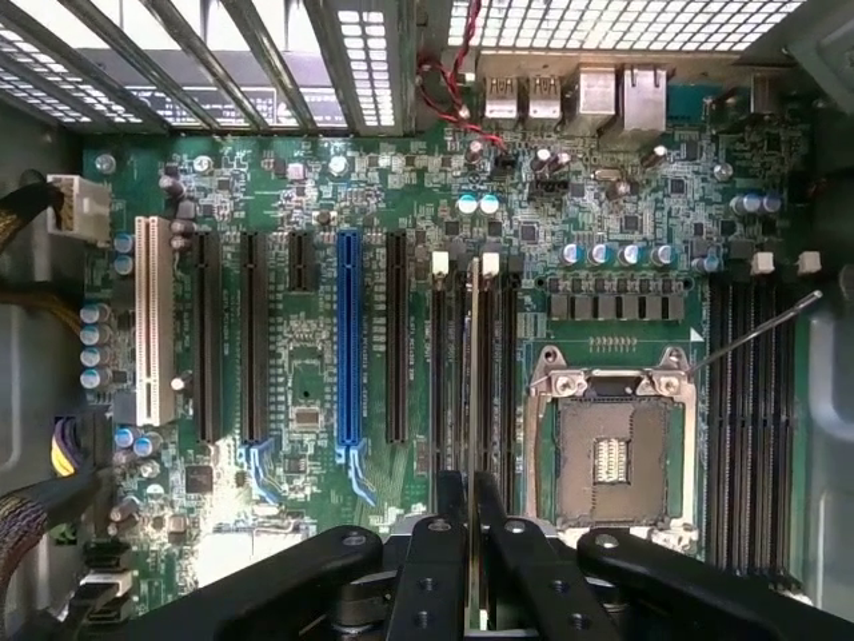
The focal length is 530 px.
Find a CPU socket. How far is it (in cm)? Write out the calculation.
Pixel: (613, 456)
Opposite edges: (525, 438), (695, 438)
Size in the image = 695 - 525 = 170 px
True size ≈ 7.7 cm
Distance = focal length * true size / size in the image = 530 * 7.7 / 170 = 24.0 cm
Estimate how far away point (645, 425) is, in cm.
23.2
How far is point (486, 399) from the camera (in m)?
0.229
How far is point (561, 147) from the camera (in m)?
0.230
